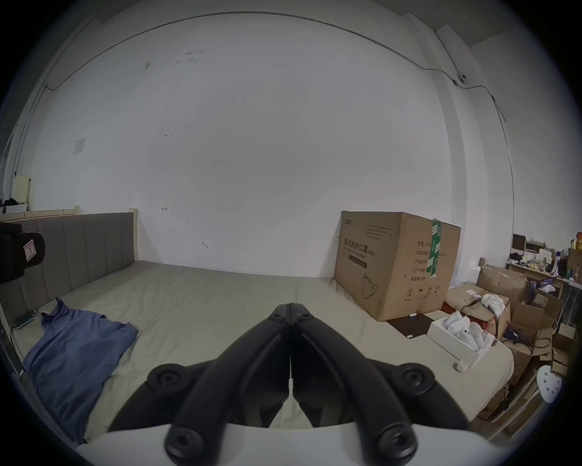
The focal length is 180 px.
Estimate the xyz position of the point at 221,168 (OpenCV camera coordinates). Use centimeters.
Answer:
(-45.3, -42.3, 104.5)

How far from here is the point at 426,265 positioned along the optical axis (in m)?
0.671

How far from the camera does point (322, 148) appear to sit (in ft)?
3.732

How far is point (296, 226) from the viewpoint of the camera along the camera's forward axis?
1170 millimetres

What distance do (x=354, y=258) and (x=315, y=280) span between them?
31.0cm

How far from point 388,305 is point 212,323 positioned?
72.6 cm

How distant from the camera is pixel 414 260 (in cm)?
65.7

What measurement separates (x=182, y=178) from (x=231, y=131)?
45.9 cm

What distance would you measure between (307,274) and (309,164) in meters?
0.765

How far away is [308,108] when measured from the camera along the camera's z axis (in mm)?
1091

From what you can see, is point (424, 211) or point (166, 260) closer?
point (166, 260)

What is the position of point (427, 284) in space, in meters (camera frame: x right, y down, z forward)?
(0.684, 0.255, 0.687)

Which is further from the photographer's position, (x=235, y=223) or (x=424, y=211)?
(x=424, y=211)

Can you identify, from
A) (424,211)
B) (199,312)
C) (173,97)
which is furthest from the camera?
(424,211)

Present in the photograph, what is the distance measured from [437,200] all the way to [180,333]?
6.869 feet

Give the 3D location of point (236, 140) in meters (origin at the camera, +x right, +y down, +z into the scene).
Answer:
(-0.362, -0.618, 1.040)

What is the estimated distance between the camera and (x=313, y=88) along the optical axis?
1.078 metres

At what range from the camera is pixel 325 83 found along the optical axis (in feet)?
3.554

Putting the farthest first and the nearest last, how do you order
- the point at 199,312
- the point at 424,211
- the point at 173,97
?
the point at 424,211 > the point at 173,97 > the point at 199,312

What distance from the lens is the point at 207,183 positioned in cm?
104.1

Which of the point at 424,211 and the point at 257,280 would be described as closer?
the point at 257,280

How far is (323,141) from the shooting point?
1.133 m

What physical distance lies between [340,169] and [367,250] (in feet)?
2.044
